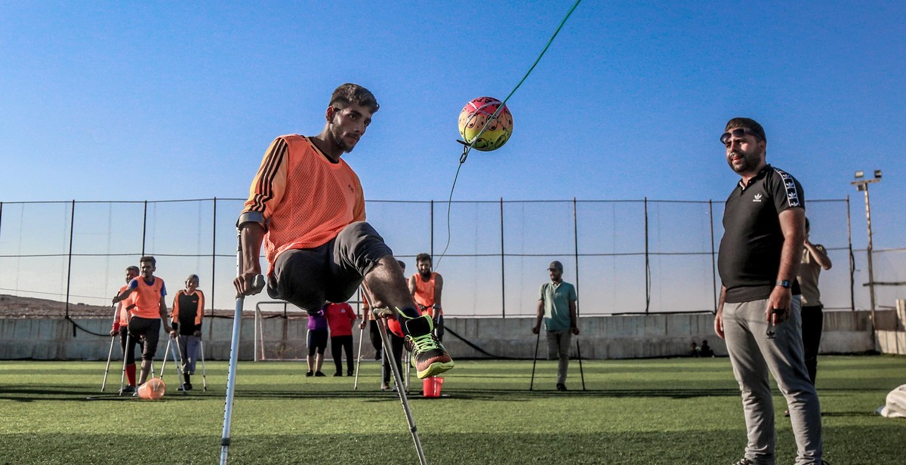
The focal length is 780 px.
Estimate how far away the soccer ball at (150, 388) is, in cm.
1018.0
